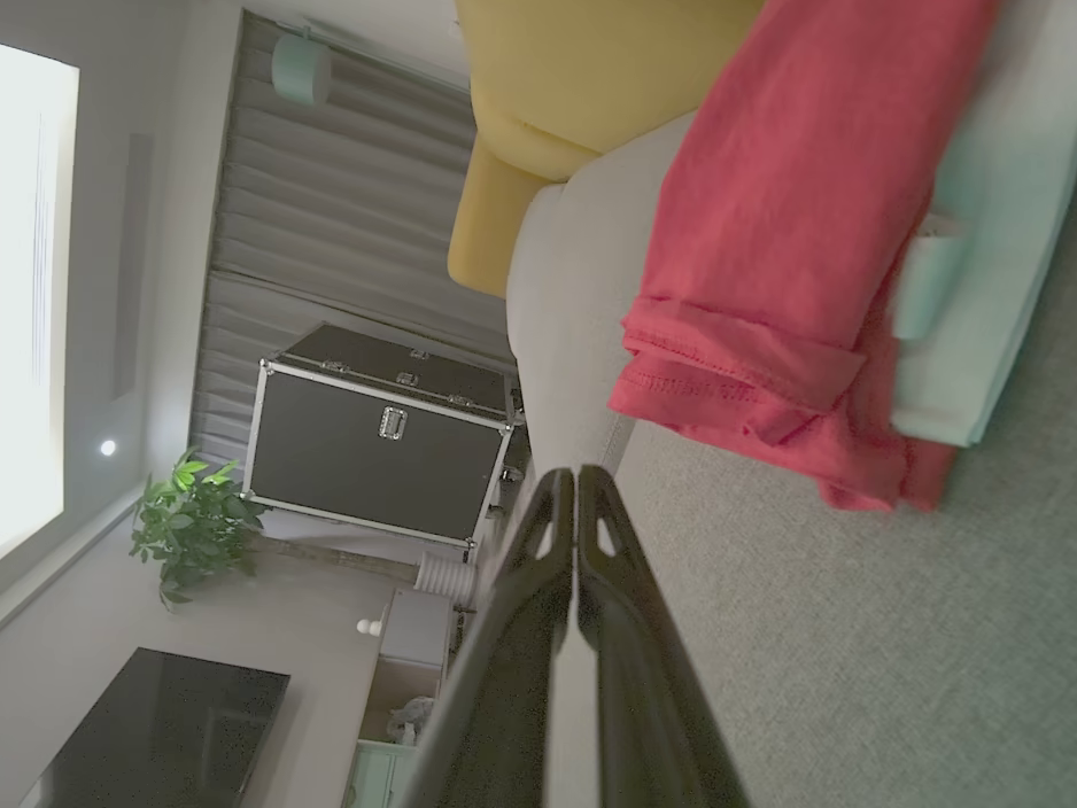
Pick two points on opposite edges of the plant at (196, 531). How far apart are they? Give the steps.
Physical span ≈ 61.9 cm
Endpoints: (165, 480), (223, 575)
Apparent span = √((223 - 165)² + (575 - 480)²) = 111 px
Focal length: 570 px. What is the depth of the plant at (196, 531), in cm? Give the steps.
Depth = focal length × physical span / apparent span = 570 × 61.9 / 111 = 317.9 cm
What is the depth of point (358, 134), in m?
3.177
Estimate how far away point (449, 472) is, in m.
2.800
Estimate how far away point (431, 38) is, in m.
2.224
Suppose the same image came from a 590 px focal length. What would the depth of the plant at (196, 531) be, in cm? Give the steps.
Depth = focal length × physical span / apparent span = 590 × 61.9 / 111 = 329.0 cm
